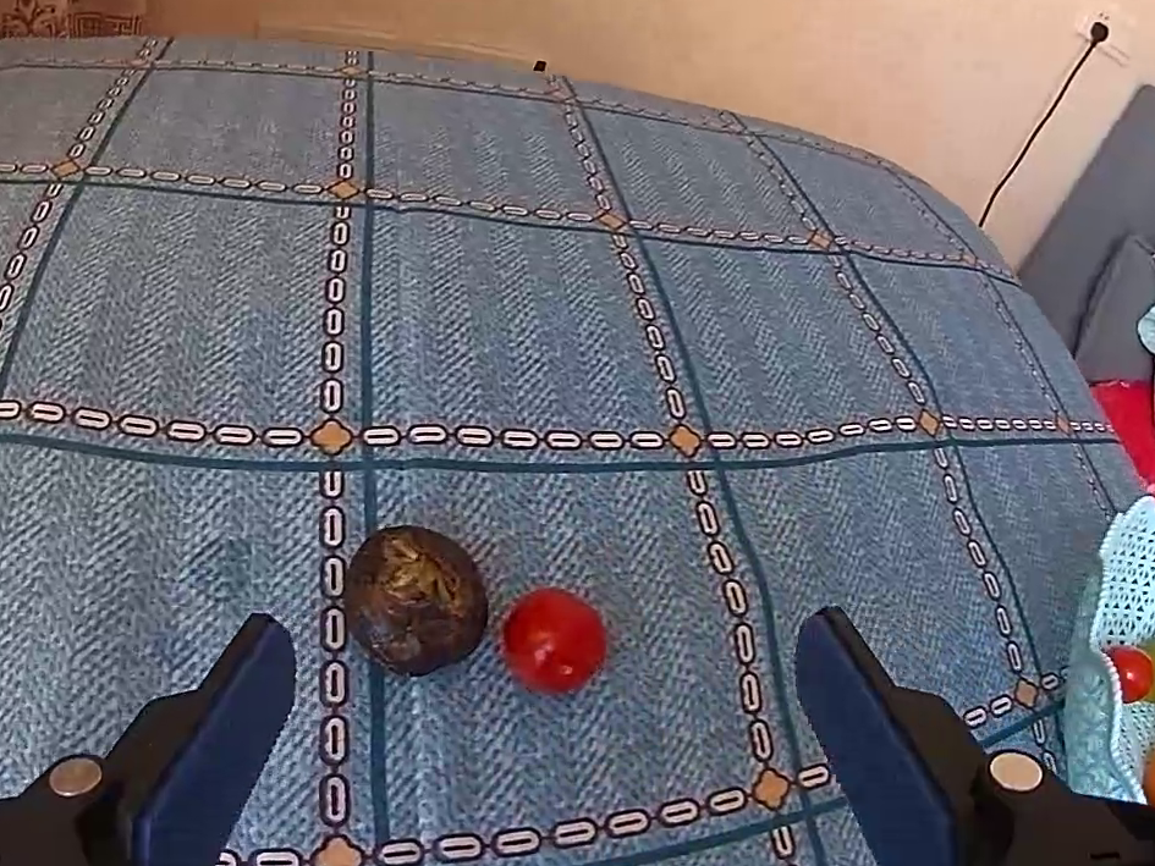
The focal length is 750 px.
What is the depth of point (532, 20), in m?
0.969
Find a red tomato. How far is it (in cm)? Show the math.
Position in the image: (553, 638)
Edge pixels: (500, 641), (608, 641)
Size in pixels = 608 - 500 = 108 px
Actual size ≈ 2.9 cm
Distance from the camera = focal length · actual size / size in pixels = 750 · 2.9 / 108 = 20.1 cm
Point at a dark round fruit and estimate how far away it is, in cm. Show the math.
Position in the image: (417, 599)
Edge pixels: (416, 525), (416, 676)
Size in pixels = 676 - 525 = 151 px
Actual size ≈ 4.1 cm
Distance from the camera = focal length · actual size / size in pixels = 750 · 4.1 / 151 = 20.4 cm
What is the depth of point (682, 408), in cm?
28.3
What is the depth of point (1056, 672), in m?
0.245
